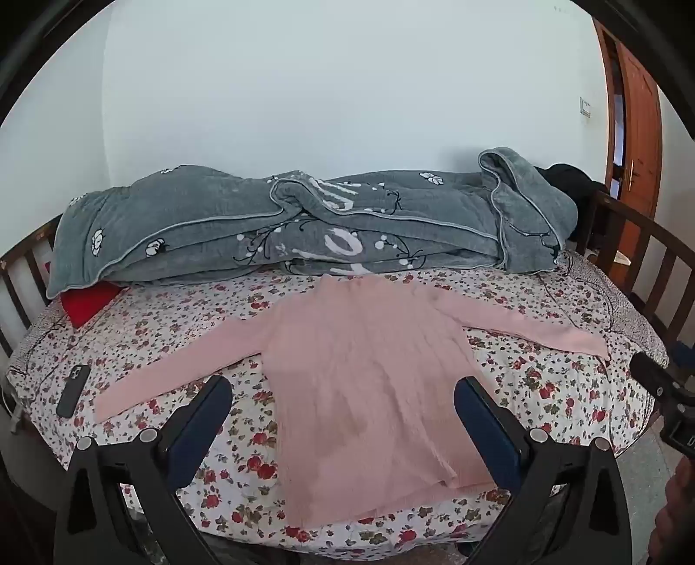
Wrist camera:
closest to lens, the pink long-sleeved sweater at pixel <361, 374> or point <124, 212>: The pink long-sleeved sweater at pixel <361, 374>
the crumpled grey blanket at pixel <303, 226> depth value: 25.5 inches
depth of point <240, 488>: 10.7 inches
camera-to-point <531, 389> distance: 13.0 inches
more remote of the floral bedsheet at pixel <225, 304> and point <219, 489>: The floral bedsheet at pixel <225, 304>
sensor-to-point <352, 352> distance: 18.0 inches
